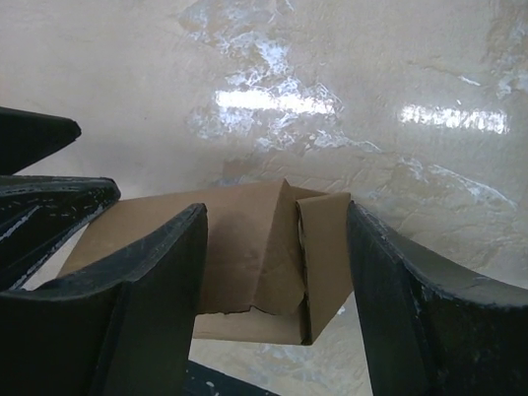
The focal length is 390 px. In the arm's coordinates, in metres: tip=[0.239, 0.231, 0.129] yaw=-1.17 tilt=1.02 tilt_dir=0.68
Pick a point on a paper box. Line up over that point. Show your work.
Paper box: pixel (277, 273)
Going straight down, the gripper lands at: (276, 212)
Offset right in the image ≈ 0.004 m
Offset up in the image ≈ -0.021 m
Image right, in the arm's axes = (cos(yaw), sin(yaw)) = (cos(-1.17), sin(-1.17)) = (0.390, -0.921)
Image up, in the arm's axes = (-sin(yaw), cos(yaw)) = (0.921, 0.390)
Move = offset right × image right + offset up × image up = 0.004 × (0.390, -0.921) + (-0.021) × (0.921, 0.390) = (-0.018, -0.012) m
New position = tip + move = (0.239, 0.231) + (-0.018, -0.012) = (0.221, 0.219) m
Length of the move = √((-0.018)² + (-0.012)²) = 0.022 m
Lined up to begin with (within 0.02 m)? 0.022 ≥ 0.02, so no
